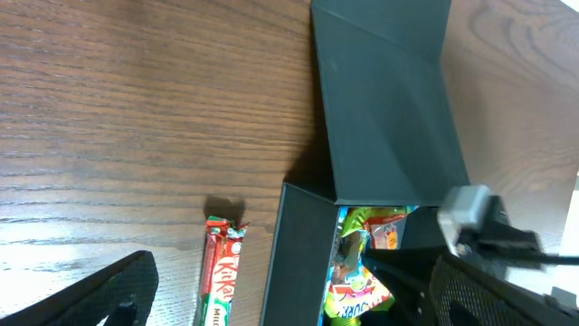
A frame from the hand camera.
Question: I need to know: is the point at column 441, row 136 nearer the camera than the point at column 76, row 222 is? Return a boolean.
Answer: false

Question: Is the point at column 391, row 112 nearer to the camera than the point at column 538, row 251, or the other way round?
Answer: the point at column 538, row 251

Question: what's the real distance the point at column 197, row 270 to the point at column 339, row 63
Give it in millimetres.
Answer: 221 mm

